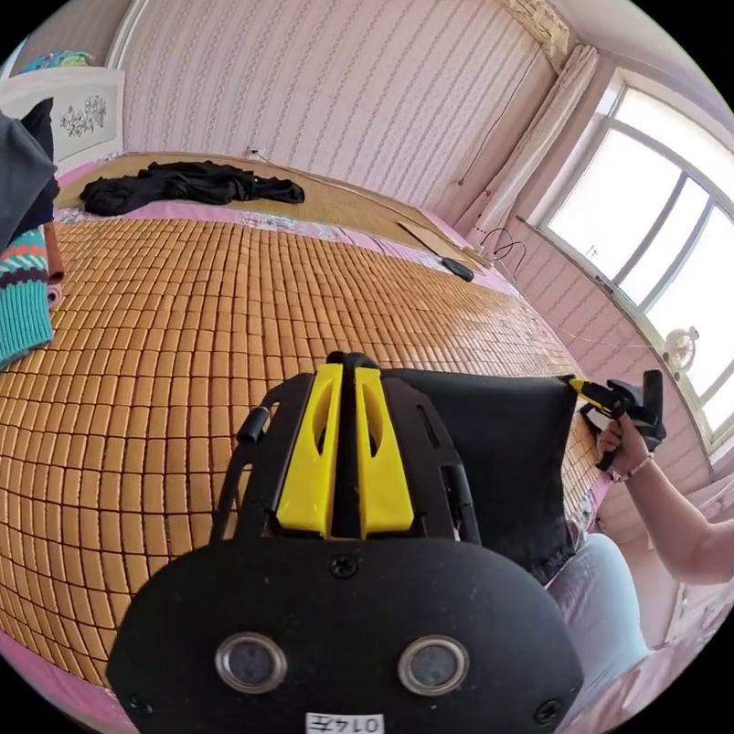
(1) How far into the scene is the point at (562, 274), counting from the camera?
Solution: Estimated at 61 inches.
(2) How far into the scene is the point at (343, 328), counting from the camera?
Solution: Estimated at 19 inches.
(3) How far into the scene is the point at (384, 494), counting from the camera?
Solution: Estimated at 3 inches.
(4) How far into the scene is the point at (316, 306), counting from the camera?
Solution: Estimated at 19 inches.
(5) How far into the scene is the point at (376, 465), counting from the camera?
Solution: Estimated at 3 inches.
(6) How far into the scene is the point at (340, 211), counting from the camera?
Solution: Estimated at 39 inches.
